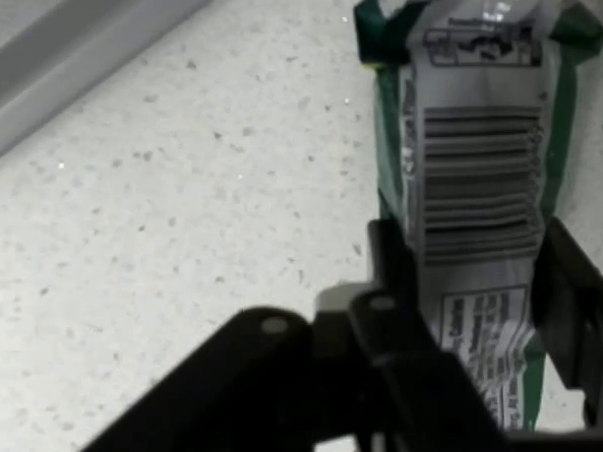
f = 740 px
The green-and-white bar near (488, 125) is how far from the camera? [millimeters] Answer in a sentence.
In camera coordinates, the green-and-white bar near (488, 125) has a depth of 142 millimeters.
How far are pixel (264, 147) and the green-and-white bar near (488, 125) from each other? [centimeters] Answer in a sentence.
The straight-line distance between pixel (264, 147) and the green-and-white bar near (488, 125) is 8.6 centimeters.
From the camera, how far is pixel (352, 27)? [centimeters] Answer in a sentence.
The distance between the lens and pixel (352, 27) is 20.4 centimeters.
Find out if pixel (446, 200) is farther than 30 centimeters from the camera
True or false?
false
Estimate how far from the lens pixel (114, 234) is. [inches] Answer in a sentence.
Looking through the camera, pixel (114, 234) is about 8.6 inches away.
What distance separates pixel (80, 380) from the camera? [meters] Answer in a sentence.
The range from the camera to pixel (80, 380) is 0.237 meters.
